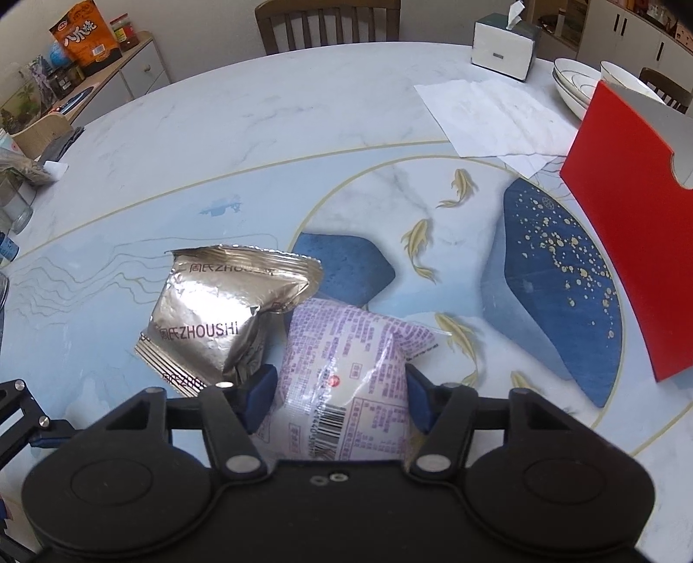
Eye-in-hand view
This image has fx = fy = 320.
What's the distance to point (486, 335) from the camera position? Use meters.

Looks like 0.176 meters.

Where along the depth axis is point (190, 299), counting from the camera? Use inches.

Around 5.9 inches.

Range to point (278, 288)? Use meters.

Looks like 0.157 meters.

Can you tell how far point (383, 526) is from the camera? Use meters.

Close to 0.041 meters.

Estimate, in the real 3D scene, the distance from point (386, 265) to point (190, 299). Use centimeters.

approx 11.9 centimeters

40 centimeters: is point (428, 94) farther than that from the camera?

no

